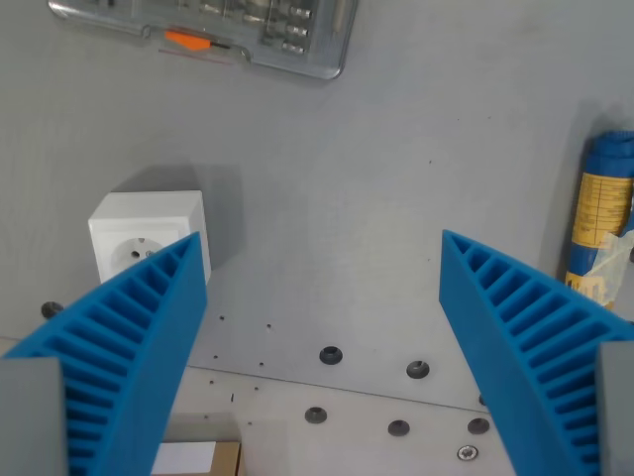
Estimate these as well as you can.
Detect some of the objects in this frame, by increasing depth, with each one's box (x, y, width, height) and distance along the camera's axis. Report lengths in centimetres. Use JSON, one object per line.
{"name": "clear plastic toolbox", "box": [49, 0, 309, 79], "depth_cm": 34.4}
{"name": "white power socket", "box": [88, 190, 123, 93], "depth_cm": 36.8}
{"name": "blue trash bag roll", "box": [566, 131, 68, 177], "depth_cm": 39.0}

